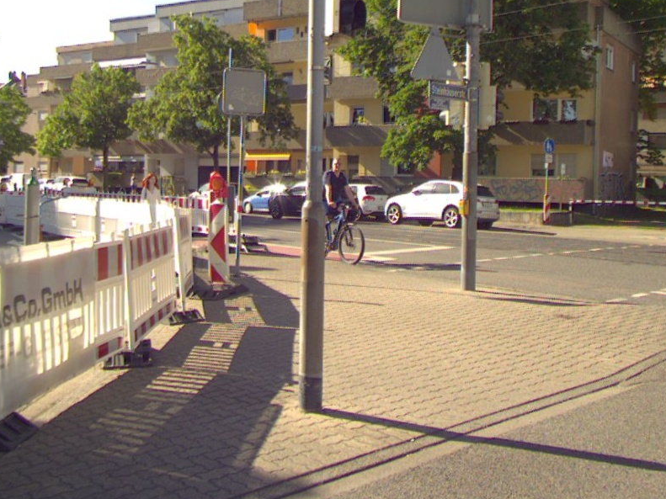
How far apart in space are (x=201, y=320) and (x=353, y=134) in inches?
1547

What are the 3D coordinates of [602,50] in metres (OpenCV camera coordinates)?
(12.97, -9.39, 41.97)

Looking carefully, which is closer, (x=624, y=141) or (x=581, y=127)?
(x=581, y=127)

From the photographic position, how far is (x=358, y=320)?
350 inches

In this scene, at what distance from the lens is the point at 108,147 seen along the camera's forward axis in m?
62.1

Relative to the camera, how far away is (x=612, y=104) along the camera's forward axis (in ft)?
144

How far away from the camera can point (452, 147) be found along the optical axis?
46363 mm

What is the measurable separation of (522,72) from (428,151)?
510 centimetres

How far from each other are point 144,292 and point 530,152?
1537 inches

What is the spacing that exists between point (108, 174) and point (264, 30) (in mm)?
16963

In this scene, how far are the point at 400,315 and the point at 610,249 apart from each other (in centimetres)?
1122

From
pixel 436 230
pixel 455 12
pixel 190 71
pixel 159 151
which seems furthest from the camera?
pixel 159 151

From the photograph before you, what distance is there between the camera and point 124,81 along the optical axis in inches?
2407

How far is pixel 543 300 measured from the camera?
34.9 feet

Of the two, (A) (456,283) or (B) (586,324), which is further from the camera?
(A) (456,283)

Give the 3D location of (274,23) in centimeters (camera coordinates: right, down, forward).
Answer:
(-384, -1439, 5449)

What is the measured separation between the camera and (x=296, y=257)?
49.5 feet

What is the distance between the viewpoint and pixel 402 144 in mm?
39313

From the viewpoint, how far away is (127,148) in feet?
232

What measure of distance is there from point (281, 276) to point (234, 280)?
139 centimetres

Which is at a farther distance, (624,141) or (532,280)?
(624,141)

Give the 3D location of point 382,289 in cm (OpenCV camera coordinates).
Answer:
(62, 50, 1106)

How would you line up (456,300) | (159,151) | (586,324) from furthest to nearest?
1. (159,151)
2. (456,300)
3. (586,324)
